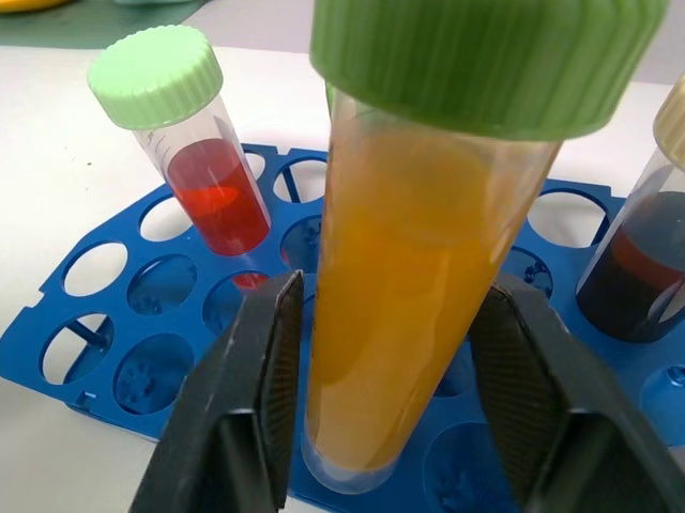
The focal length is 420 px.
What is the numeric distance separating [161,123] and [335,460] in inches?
3.92

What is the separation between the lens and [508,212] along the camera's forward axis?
0.197 ft

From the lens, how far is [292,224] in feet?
0.545

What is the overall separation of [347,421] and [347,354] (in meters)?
0.022

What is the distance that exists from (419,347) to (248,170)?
0.099 m

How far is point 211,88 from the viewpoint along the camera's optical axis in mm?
118

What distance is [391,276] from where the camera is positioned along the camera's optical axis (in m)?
0.063

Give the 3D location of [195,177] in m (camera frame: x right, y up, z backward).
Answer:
(-0.046, 0.025, -0.136)

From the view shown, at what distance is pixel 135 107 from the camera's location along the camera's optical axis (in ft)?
0.369

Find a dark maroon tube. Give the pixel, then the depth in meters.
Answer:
[632,282], 0.108 meters

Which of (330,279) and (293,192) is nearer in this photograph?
(330,279)

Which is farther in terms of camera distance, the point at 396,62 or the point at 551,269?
the point at 551,269

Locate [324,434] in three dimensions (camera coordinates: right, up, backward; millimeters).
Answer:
(-3, -41, -98)

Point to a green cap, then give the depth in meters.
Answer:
[487, 64], 0.048 meters

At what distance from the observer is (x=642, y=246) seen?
0.102m

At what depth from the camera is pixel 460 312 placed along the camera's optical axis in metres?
0.070

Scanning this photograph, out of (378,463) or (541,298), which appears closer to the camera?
(541,298)

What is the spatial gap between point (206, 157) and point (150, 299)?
64 mm

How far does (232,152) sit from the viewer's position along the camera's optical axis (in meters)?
0.137
